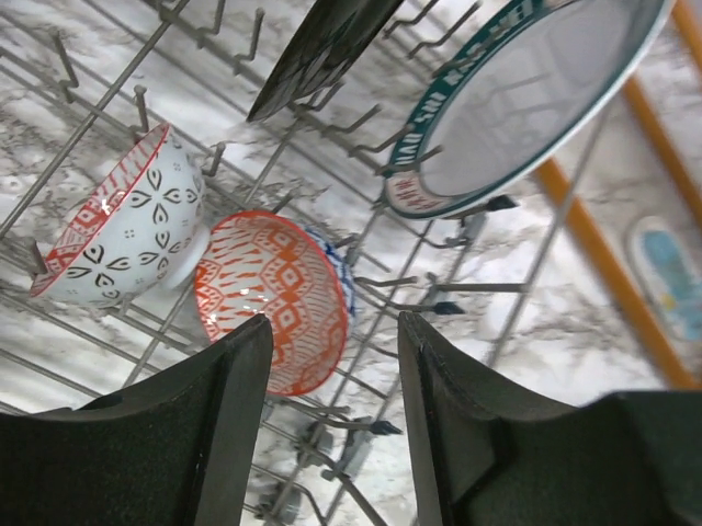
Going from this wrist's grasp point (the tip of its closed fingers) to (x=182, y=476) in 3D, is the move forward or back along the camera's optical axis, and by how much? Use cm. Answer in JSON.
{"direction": "back", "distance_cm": 7.8}

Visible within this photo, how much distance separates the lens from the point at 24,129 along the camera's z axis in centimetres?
28.8

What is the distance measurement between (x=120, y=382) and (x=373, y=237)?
8.88 inches

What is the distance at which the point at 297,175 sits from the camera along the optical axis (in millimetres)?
356

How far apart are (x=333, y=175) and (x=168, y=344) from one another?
18.7 centimetres

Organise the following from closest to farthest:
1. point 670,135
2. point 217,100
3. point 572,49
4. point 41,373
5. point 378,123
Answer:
point 572,49 → point 41,373 → point 217,100 → point 378,123 → point 670,135

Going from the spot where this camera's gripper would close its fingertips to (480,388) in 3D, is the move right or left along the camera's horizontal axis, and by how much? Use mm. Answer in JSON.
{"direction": "right", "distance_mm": 31}

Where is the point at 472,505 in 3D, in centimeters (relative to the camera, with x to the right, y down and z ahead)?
(1.8, 3.7, 6.6)

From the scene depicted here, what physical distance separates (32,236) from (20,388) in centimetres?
10.1

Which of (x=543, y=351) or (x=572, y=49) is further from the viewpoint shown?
(x=543, y=351)

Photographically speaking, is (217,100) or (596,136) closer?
(217,100)

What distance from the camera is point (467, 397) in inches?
2.96

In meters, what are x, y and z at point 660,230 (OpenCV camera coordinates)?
(0.356, -0.044, 0.495)

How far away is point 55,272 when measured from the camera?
0.762ft

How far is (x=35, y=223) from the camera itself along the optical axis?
288 mm

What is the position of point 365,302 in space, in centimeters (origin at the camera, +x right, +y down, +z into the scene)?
(0.9, 3.0, 37.4)

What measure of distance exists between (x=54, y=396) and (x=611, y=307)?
20.91 inches

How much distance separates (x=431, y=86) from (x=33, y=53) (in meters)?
0.291

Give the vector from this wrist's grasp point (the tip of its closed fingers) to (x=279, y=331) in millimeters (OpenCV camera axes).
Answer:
(-43, 23, 138)

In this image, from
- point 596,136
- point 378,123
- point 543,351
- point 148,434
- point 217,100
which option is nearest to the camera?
point 148,434

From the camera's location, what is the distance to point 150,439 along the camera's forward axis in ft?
0.200

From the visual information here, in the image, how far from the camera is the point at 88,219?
280 mm

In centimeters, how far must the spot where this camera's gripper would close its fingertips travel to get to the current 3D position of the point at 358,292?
22.2

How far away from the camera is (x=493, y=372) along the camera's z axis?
9.2 centimetres

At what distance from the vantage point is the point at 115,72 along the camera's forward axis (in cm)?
31.0

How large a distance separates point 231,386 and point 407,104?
0.359m

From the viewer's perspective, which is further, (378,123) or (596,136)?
(596,136)
